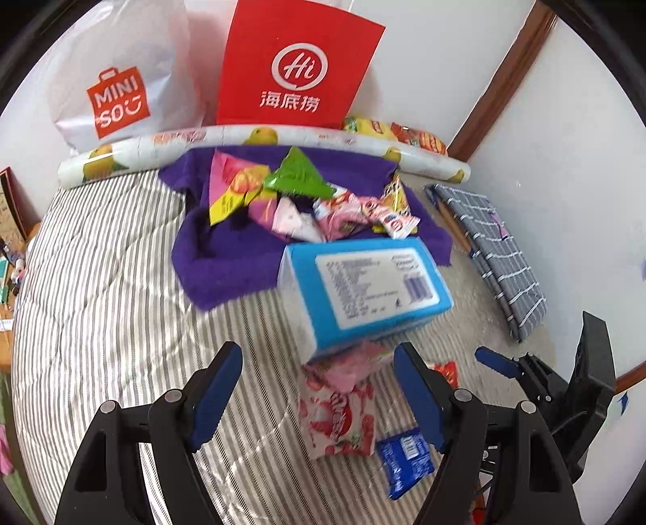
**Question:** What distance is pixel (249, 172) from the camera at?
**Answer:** 232 millimeters

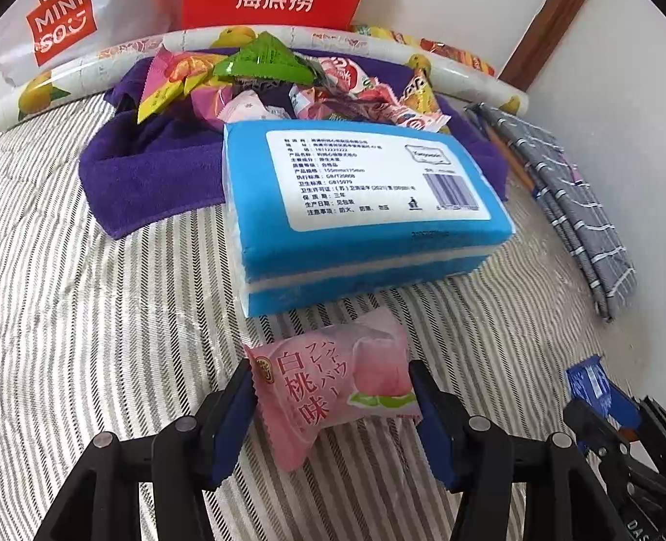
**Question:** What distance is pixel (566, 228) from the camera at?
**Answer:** 274 millimeters

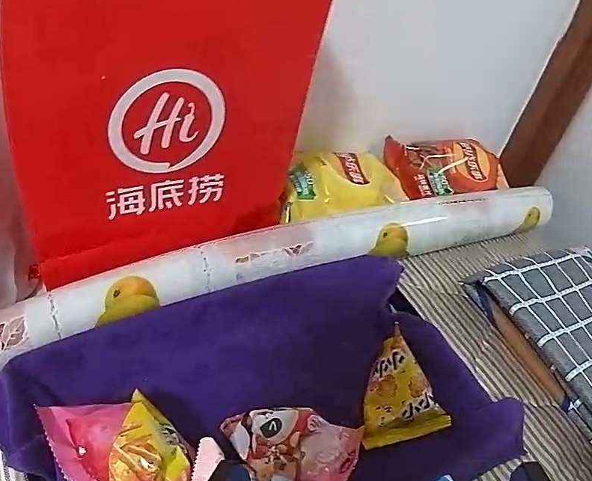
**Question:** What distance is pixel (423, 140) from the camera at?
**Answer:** 636 millimeters

